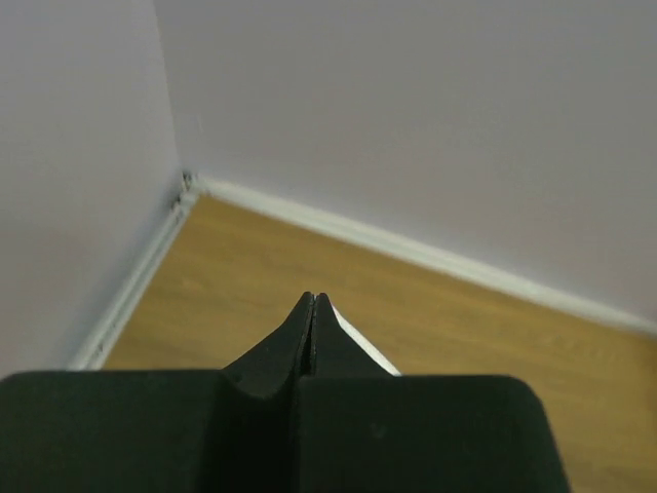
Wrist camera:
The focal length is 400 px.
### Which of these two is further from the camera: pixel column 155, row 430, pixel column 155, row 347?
pixel column 155, row 347

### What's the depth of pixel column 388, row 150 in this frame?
Roughly 54.5 cm from the viewpoint.

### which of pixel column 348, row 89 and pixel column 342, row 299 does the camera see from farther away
Pixel column 342, row 299 is the farther one.

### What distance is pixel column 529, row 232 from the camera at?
It's roughly 60.4 cm from the lens.

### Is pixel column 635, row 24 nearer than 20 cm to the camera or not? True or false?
false

